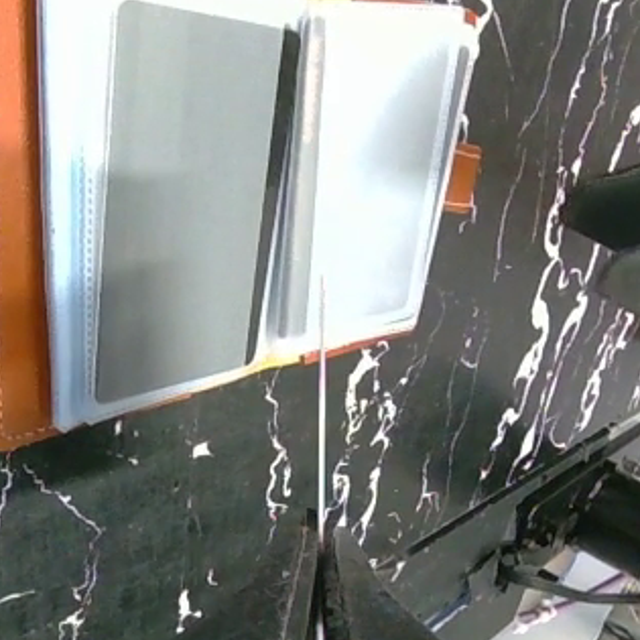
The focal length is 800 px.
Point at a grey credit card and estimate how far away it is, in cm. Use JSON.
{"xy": [202, 106], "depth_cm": 17.2}
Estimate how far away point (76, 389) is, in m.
0.18
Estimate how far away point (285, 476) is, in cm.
27.8
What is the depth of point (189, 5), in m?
0.16
